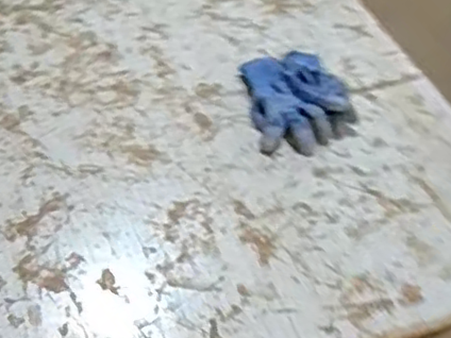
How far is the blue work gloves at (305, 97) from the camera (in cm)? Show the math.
Endpoints: (287, 53), (313, 153)
Real size ≈ 14.7 cm
Size in pixels = √((313 - 287)² + (153 - 53)²) = 103 px
Focal length ≈ 670 px
Distance = focal length × real size / size in pixels = 670 × 14.7 / 103 = 95.6 cm
